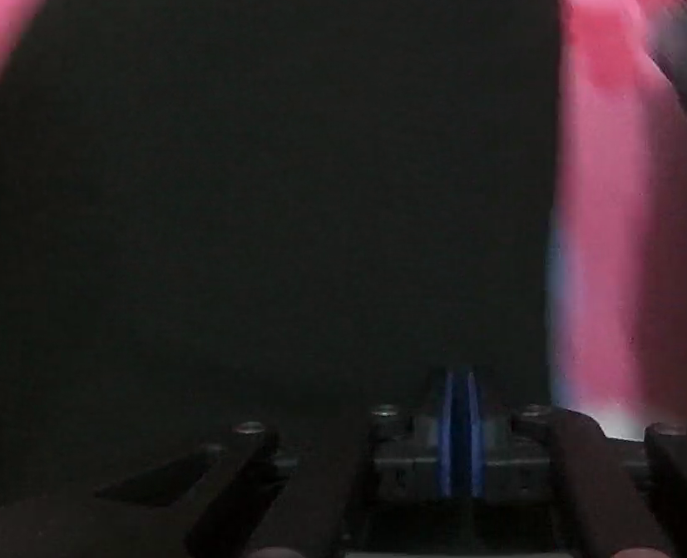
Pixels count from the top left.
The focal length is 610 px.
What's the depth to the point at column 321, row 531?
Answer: 65 millimetres
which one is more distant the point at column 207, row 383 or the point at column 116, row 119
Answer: The point at column 116, row 119
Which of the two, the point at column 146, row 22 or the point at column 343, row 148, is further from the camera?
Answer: The point at column 146, row 22
